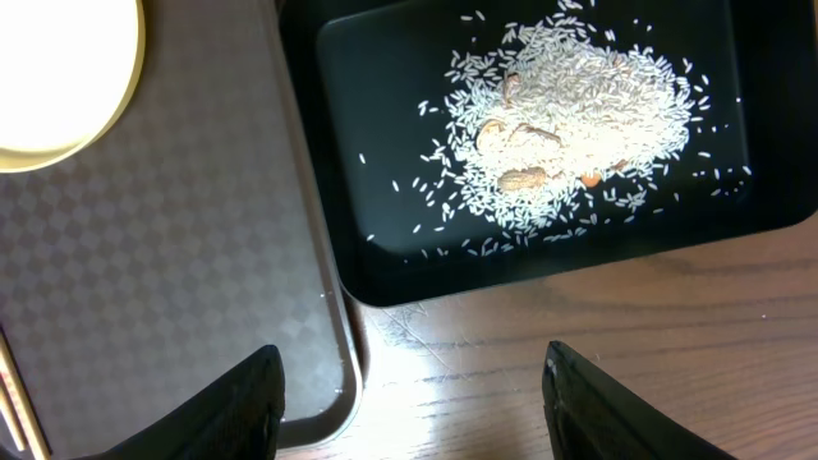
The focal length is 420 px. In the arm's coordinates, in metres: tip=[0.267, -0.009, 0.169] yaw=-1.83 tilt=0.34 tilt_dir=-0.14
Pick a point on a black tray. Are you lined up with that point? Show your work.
Black tray: pixel (367, 46)
Where the gripper would land: (417, 257)
Error right in the image ≈ -0.033 m
Error up in the image ≈ 0.133 m
Image right, in the arm's axes = (cos(yaw), sin(yaw)) = (cos(-1.83), sin(-1.83)) = (-0.256, -0.967)
Image up, in the arm's axes = (-sin(yaw), cos(yaw)) = (0.967, -0.256)
Move = error right × image right + error up × image up = -0.033 × (-0.256, -0.967) + 0.133 × (0.967, -0.256) = (0.137, -0.002) m
New position = tip + move = (0.267, -0.009) + (0.137, -0.002) = (0.404, -0.011) m
Length of the move = √(0.137² + (-0.002)²) = 0.137 m
Lined up (within 0.02 m)? 0.137 ≥ 0.02, so no
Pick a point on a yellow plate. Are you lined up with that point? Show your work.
Yellow plate: pixel (72, 42)
Where the gripper would land: (417, 257)
Error right in the image ≈ -0.225 m
Error up in the image ≈ 0.137 m
Image right, in the arm's axes = (cos(yaw), sin(yaw)) = (cos(-1.83), sin(-1.83)) = (-0.256, -0.967)
Image up, in the arm's axes = (-sin(yaw), cos(yaw)) = (0.967, -0.256)
Move = error right × image right + error up × image up = -0.225 × (-0.256, -0.967) + 0.137 × (0.967, -0.256) = (0.190, 0.183) m
New position = tip + move = (0.267, -0.009) + (0.190, 0.183) = (0.457, 0.174) m
Length of the move = √(0.190² + 0.183²) = 0.264 m
Lined up (within 0.02 m)? 0.264 ≥ 0.02, so no
